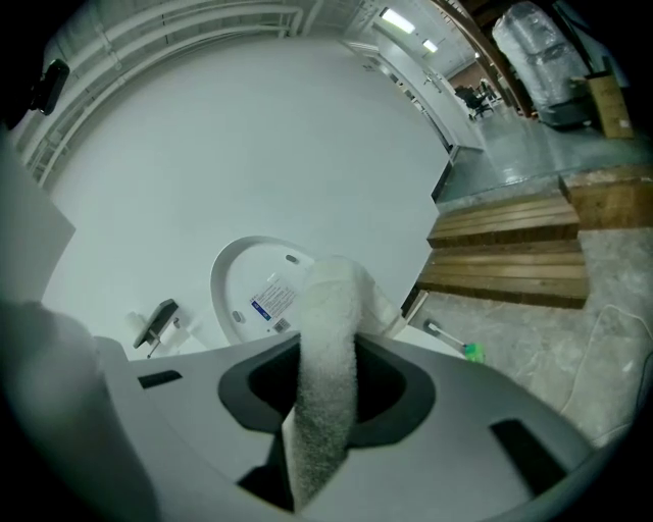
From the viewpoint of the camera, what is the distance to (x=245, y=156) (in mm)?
597

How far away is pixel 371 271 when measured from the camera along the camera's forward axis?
0.846 meters

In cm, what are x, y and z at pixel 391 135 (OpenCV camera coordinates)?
(49.0, -95.2, 96.1)

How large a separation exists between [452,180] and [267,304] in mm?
1801

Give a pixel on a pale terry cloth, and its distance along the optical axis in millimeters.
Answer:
(331, 295), 95 millimeters

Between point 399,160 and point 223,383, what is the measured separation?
133.3 cm

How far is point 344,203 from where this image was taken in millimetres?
787

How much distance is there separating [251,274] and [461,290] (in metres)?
1.046

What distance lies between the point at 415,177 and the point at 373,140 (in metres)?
0.438

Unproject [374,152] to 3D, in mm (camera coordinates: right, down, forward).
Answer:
(311, -699, 885)

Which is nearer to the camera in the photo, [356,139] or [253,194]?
[253,194]

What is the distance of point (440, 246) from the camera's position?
100.3 cm

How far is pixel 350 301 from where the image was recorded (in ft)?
0.312

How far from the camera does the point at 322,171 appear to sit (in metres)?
0.743

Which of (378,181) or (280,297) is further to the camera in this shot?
(378,181)

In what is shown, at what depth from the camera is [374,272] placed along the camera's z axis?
85.5cm

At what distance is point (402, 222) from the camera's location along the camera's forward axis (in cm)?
95.1
